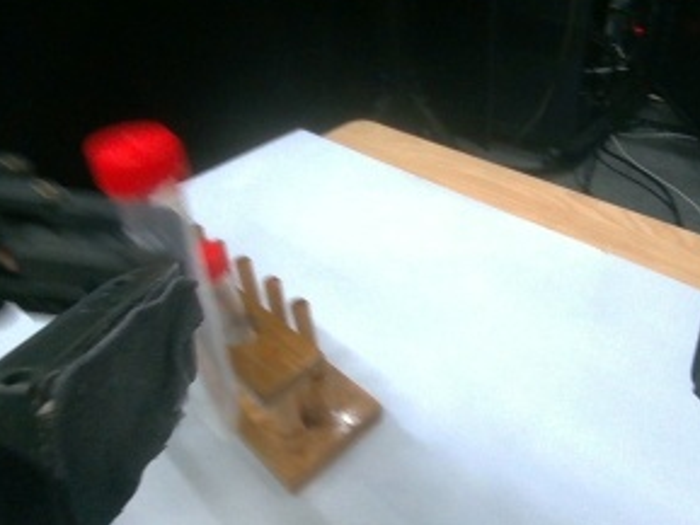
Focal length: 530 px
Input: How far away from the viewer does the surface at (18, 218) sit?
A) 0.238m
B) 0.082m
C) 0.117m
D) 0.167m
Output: D)
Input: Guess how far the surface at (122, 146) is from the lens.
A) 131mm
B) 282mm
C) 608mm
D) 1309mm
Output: A)
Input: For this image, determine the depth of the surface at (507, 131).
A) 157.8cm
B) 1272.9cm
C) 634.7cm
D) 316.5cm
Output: A)
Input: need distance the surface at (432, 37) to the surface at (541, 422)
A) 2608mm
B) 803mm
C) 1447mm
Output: C)
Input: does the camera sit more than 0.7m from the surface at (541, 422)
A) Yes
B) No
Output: B)
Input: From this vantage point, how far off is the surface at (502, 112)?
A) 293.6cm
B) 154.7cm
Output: B)
